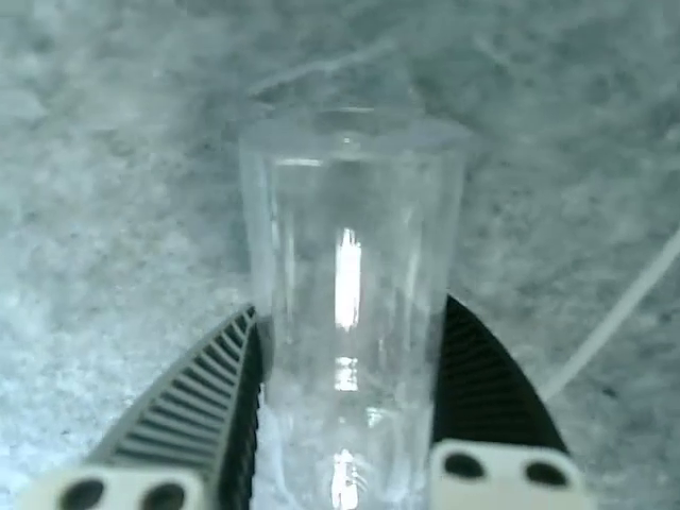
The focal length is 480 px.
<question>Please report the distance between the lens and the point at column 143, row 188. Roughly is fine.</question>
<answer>0.13 m</answer>
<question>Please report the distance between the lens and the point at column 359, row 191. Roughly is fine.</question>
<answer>0.13 m</answer>
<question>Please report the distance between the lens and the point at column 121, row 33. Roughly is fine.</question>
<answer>0.11 m</answer>
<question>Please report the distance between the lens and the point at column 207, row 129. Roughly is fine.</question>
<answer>0.12 m</answer>
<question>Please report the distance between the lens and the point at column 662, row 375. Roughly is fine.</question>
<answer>0.15 m</answer>
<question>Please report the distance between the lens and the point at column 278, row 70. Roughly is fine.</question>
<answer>0.12 m</answer>
